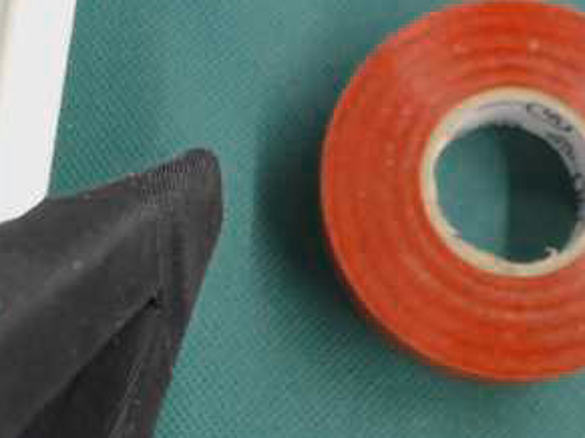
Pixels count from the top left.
1. Give me the range from the camera to the red roll located at column 507, row 185. Measure in centimetres. Leave out the unit.
25.4
2. Is point column 493, row 272 nearer the camera than point column 75, row 316 is?
no
3. how far away is point column 296, row 63 from the camera in this shot
Measure in centimetres. Leave out the unit.
25.8
4. i need the depth for point column 290, row 91
Measure in centimetres. Leave out the unit.
25.6
5. Depth of point column 320, row 25 from the viewer (centimetres)? Leave out the unit.
25.9
6. Give an estimate of the distance between the red roll located at column 507, row 185 and point column 531, row 242. Measure in centimetres. Leave out the unit.
1.2
